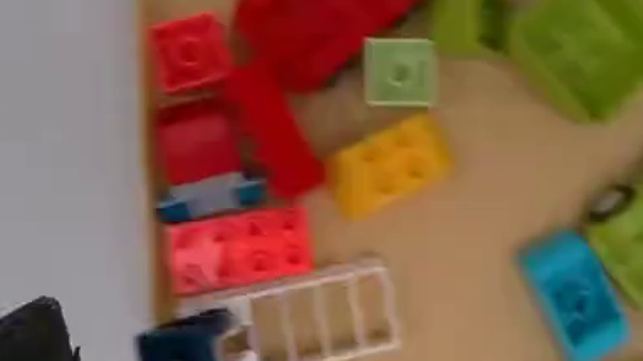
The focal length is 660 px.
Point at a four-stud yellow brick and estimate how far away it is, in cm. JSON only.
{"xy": [402, 158], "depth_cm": 31.0}
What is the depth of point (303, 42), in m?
0.303
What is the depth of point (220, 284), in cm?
29.7
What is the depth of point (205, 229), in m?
0.301
